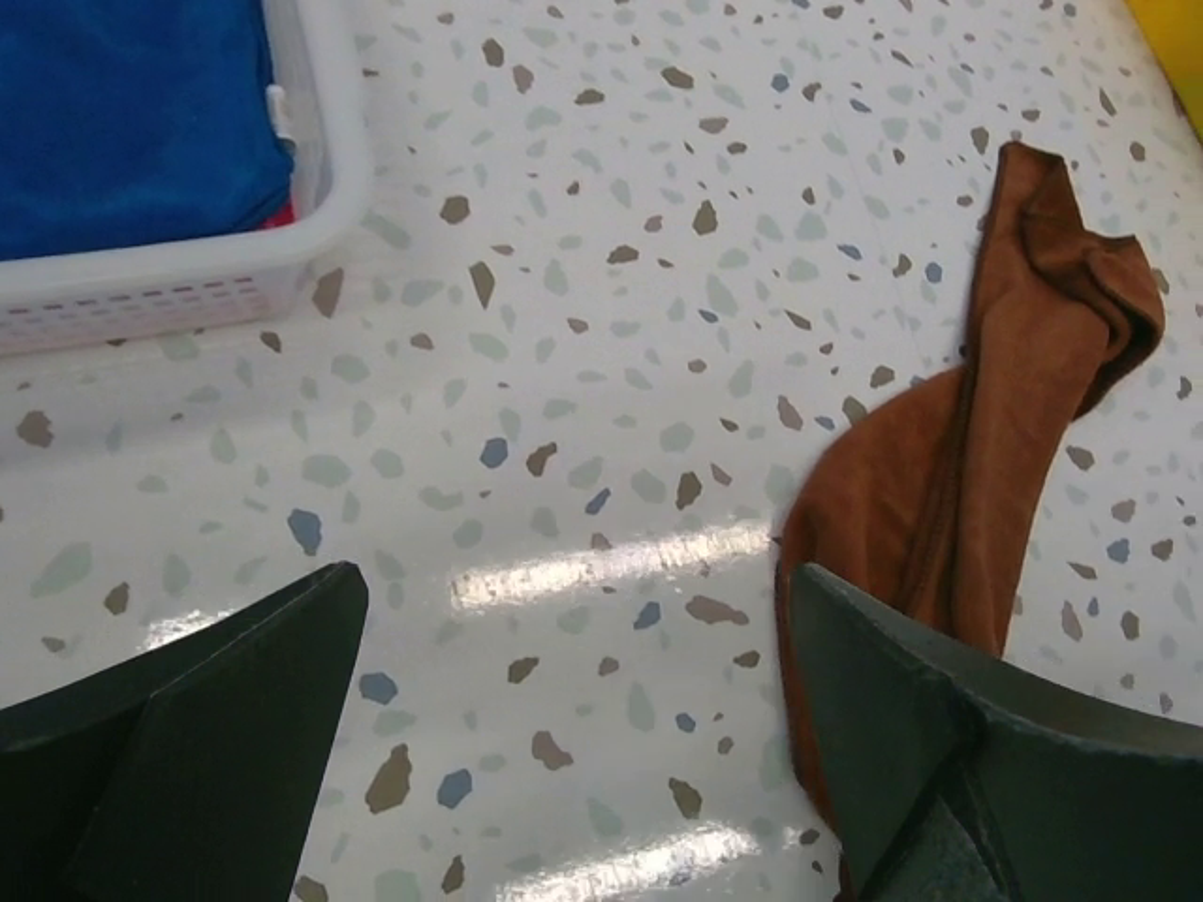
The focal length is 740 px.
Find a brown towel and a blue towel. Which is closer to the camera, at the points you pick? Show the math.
Brown towel: at (916, 508), depth ~ 38.3 cm
Blue towel: at (136, 126), depth ~ 31.4 cm
Compare the depths: 31.4 < 38.3
Closer to the camera: blue towel
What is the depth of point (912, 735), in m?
0.090
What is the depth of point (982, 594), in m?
0.358
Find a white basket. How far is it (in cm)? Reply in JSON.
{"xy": [324, 102], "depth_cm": 26.5}
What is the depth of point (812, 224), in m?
0.438
